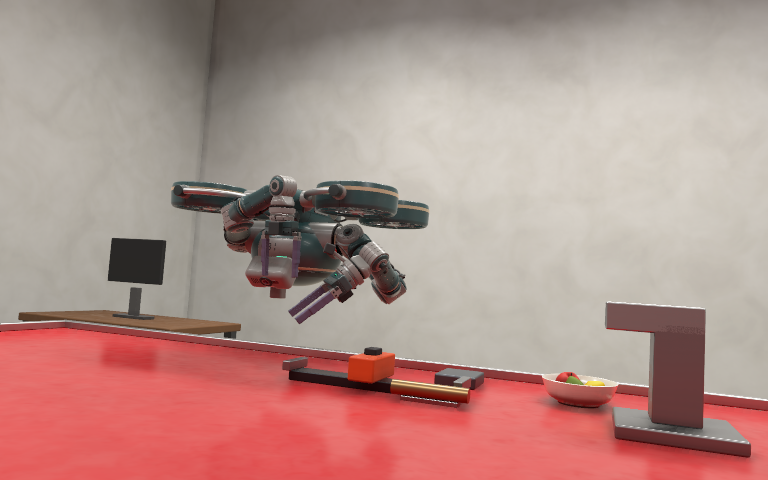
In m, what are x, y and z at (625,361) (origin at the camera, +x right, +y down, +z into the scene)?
(1.756, 0.884, 4.254)

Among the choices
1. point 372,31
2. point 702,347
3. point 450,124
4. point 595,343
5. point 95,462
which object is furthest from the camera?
point 372,31

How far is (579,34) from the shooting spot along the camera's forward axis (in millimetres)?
4581

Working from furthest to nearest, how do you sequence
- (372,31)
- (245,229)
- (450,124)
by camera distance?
1. (372,31)
2. (450,124)
3. (245,229)

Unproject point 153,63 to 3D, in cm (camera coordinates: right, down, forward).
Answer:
(-200.6, -153.6, 509.2)

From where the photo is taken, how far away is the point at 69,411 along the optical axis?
934mm

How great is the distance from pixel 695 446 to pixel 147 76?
16.783 feet

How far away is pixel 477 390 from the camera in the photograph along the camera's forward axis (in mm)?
1372

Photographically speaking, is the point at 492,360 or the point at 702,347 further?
the point at 492,360

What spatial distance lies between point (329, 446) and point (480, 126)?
13.884 ft

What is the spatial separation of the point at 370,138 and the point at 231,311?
2057 millimetres

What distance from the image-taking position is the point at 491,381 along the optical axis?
152.1cm

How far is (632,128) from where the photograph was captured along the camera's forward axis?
4.383 meters

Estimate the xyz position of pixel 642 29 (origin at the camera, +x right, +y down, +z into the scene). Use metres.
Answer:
(1.954, -1.591, 4.422)

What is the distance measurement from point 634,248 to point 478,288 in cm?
119.4

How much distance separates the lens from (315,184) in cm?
527.1

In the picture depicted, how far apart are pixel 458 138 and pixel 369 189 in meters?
3.417

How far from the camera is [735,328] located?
4033 mm

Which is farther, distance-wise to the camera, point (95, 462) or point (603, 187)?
point (603, 187)

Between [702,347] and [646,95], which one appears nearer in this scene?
[702,347]

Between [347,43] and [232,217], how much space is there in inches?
158.38

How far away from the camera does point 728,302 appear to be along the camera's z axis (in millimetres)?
4062

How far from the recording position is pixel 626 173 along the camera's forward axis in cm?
436.9
